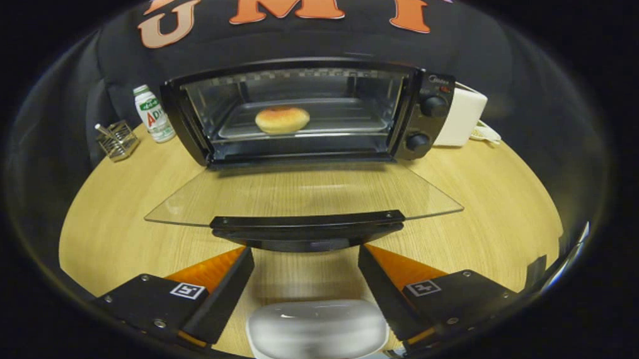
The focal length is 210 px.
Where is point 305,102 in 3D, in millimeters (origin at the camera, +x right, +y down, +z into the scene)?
(-23, -158, 347)

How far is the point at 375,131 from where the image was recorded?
0.868ft

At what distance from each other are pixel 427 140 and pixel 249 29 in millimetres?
653

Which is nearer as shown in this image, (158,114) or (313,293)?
(313,293)

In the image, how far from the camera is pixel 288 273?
0.195 m

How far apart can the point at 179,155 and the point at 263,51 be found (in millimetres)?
487

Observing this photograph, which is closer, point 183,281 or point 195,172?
point 183,281

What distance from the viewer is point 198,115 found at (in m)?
0.229

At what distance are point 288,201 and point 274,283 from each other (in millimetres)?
120

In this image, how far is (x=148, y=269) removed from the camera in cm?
17.4

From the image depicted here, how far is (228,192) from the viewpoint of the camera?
27.5 centimetres

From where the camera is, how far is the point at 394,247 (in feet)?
0.702

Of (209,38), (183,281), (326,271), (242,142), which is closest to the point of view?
(183,281)

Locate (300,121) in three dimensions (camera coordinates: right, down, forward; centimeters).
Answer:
(-2.4, -8.7, 25.9)

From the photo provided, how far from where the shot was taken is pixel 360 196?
0.269 meters

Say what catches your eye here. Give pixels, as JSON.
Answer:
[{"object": "black toaster oven", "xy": [305, 111]}, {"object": "wooden counter", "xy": [110, 234]}]

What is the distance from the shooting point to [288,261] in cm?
20.5

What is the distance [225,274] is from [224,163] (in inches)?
8.61
